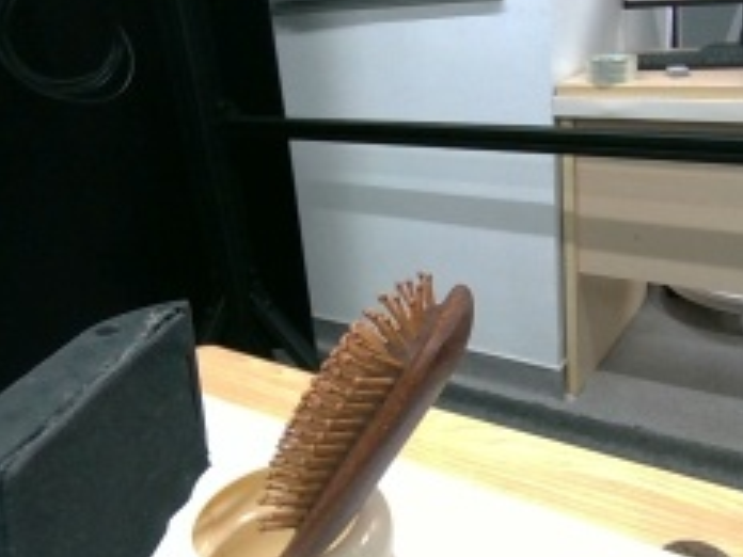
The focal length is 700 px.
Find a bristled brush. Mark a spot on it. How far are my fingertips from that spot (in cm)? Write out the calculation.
Where the fingertips would meet: pixel (521, 321), depth ≈ 11.2 cm
Bristled brush: pixel (389, 366), depth ≈ 24.6 cm
Forward = object depth - fingertip depth = 24.6 - 11.2 = 13.4 cm
Right of the fingertips ≈ -3.6 cm
Down from the fingertips ≈ 2.4 cm
Straight-line distance = √(forward² + right² + down²) = √(13.4² + (-3.6)² + 2.4²) = 14.1 cm
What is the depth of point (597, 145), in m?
1.094
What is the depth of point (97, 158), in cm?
145.2
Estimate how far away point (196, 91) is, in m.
1.457
